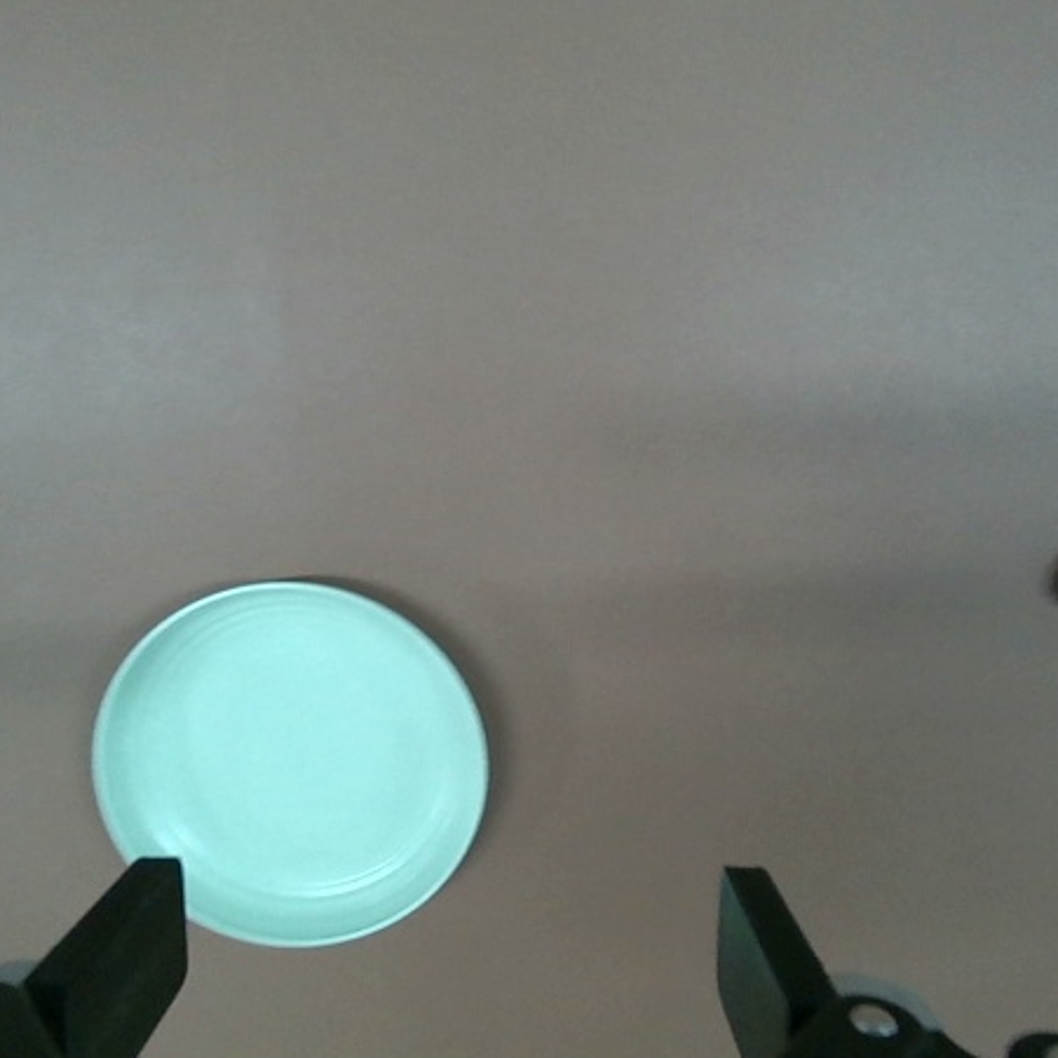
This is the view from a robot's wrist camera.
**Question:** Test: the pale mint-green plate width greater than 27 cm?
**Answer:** no

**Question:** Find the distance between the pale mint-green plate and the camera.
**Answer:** I'd estimate 48.4 cm.

